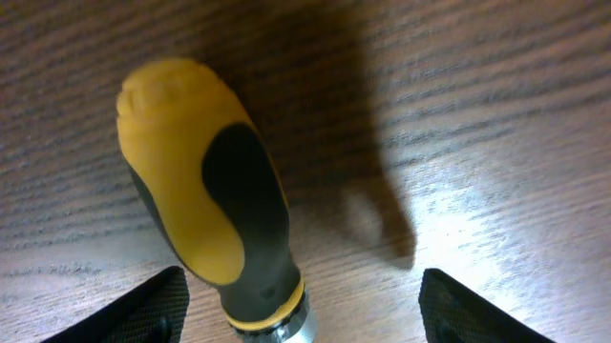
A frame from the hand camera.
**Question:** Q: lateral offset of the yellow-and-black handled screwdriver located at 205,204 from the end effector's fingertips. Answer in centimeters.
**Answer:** The horizontal offset in the image from the tool tip to the yellow-and-black handled screwdriver located at 205,204 is 1.9 centimeters to the left.

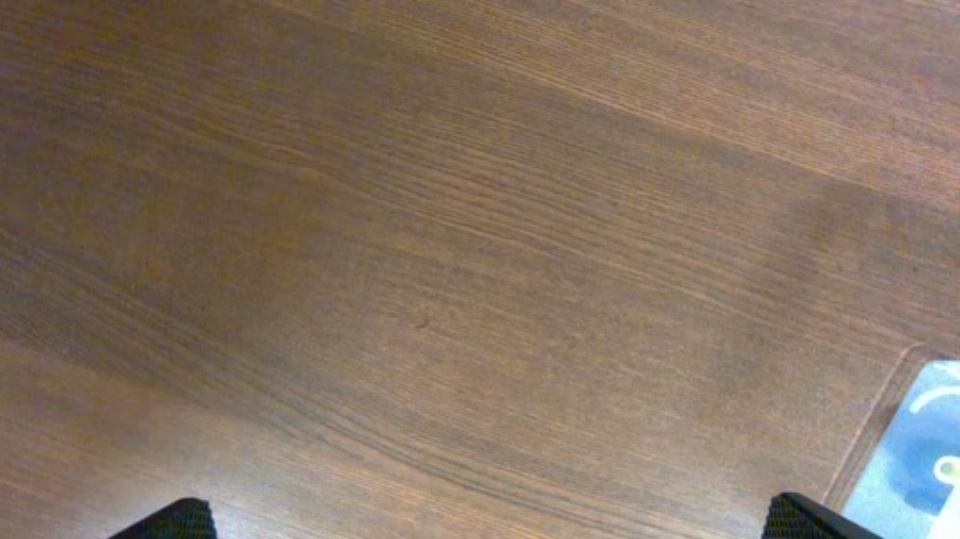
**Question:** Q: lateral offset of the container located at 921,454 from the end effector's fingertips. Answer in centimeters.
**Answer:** The horizontal offset in the image from the tool tip to the container located at 921,454 is 27.3 centimeters to the right.

